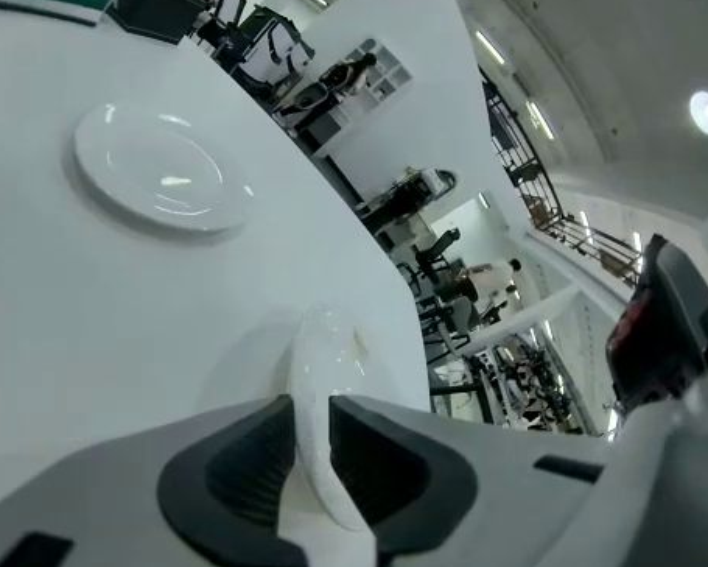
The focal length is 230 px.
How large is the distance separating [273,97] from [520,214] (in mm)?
5953

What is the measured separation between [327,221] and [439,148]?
401.8 centimetres

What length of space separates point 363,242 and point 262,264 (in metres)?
0.27

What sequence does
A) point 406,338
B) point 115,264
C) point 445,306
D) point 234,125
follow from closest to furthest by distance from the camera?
point 115,264 < point 234,125 < point 406,338 < point 445,306

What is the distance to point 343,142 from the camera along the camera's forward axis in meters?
3.52

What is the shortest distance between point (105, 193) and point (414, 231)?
12.773 feet

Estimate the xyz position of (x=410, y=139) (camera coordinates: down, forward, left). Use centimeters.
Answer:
(-227.2, 342.0, -94.8)

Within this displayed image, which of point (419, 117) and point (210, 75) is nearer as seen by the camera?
point (210, 75)

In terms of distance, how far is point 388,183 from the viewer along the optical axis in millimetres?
3820

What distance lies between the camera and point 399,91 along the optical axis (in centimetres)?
300.1

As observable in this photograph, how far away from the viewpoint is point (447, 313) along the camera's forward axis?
252.0cm

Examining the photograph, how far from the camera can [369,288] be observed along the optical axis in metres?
0.35

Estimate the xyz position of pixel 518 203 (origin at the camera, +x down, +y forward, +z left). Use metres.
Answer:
(-1.928, 5.184, -4.099)

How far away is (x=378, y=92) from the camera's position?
3032 millimetres

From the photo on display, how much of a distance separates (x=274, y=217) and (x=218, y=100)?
9.41 inches

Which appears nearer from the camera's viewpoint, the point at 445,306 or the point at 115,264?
the point at 115,264

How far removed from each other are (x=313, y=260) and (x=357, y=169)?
3960 millimetres

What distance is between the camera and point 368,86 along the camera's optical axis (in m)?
3.00

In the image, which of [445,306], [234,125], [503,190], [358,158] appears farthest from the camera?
[503,190]

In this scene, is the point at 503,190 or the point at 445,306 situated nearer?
the point at 445,306

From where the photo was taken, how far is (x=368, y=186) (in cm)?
387.5

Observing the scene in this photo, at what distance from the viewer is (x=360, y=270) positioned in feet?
1.17

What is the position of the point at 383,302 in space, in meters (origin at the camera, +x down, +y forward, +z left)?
(0.031, 0.373, -0.047)
